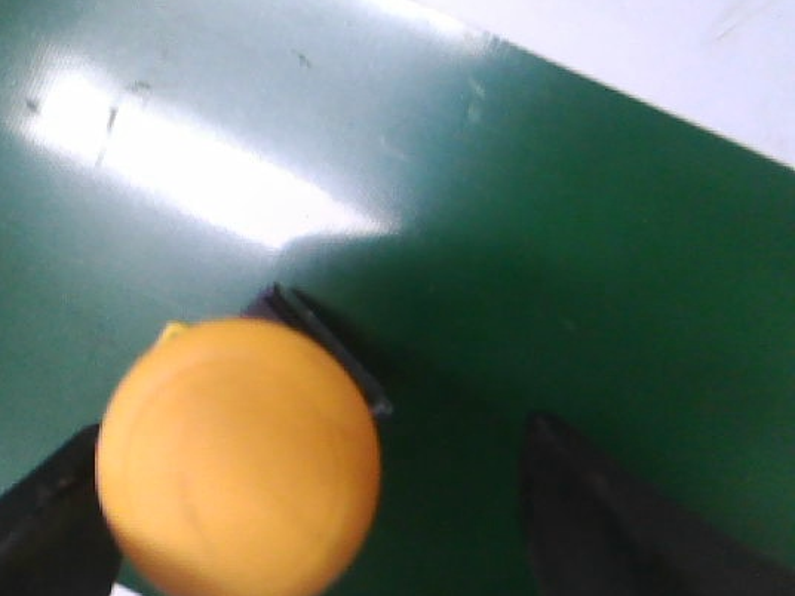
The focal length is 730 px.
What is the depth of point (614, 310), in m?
0.167
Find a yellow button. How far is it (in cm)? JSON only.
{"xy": [239, 449], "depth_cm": 8.4}
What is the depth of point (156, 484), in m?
0.084
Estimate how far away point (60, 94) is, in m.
0.173
